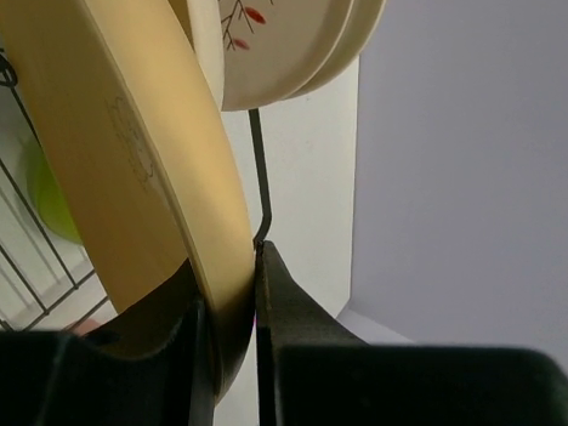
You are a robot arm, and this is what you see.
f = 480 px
point (192, 95) z-depth = 3.8 inches
range delta point (5, 213) minus point (272, 5) = 3.4 inches
point (103, 13) observed depth = 3.2 inches
point (272, 5) to point (148, 304) straight line = 8.3 inches
point (359, 304) depth = 44.7 inches
distance from point (103, 13) to point (463, 67) = 25.6 inches
